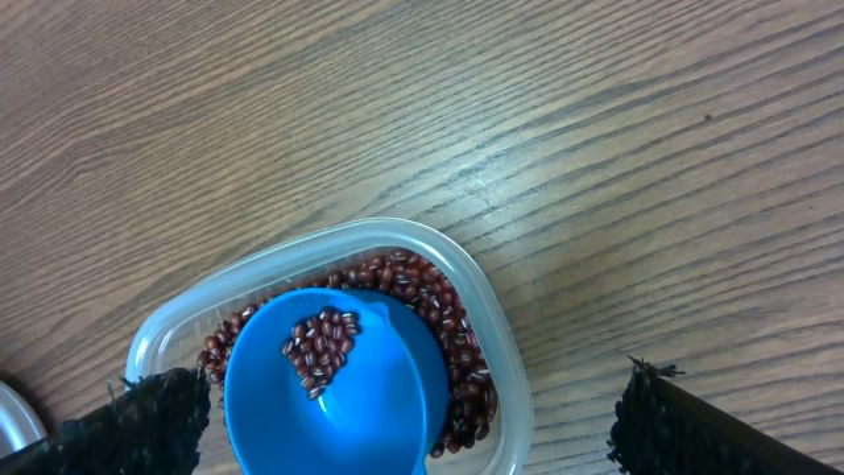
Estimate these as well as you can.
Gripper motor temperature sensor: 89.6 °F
[request] The small blue scoop located at (376,416), relative to the gripper: left side or right side? Reply in plain English.
[reply] Left, no doubt.
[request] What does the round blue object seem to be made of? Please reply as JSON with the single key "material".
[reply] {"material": "plastic"}
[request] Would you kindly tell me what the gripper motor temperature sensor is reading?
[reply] The gripper motor temperature sensor reads 89.6 °F.
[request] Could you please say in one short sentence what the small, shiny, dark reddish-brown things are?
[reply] They look like small dried red beans.
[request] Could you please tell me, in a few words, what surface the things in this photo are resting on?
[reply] A brown wood-grain surface
